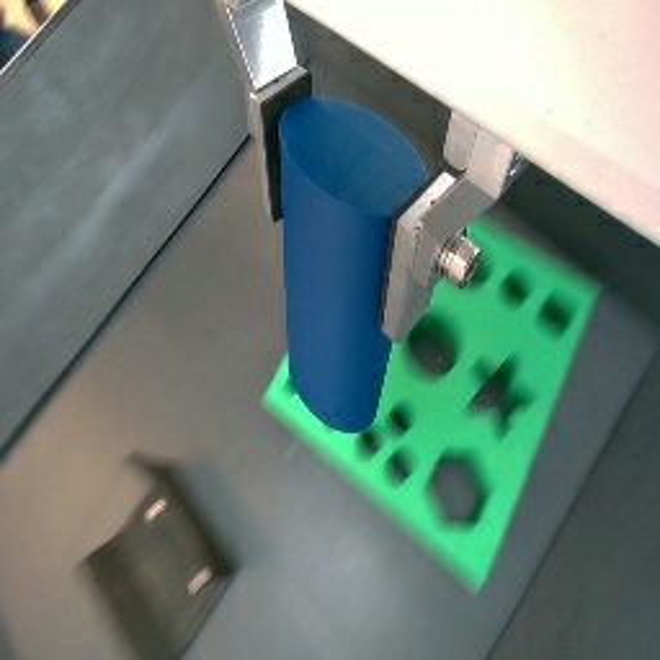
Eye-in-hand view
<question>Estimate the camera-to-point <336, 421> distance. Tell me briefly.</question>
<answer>7.0 in or so.</answer>
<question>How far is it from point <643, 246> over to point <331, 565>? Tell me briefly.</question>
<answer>14.6 in</answer>
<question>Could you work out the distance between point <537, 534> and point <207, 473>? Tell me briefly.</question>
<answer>Around 13.2 in.</answer>
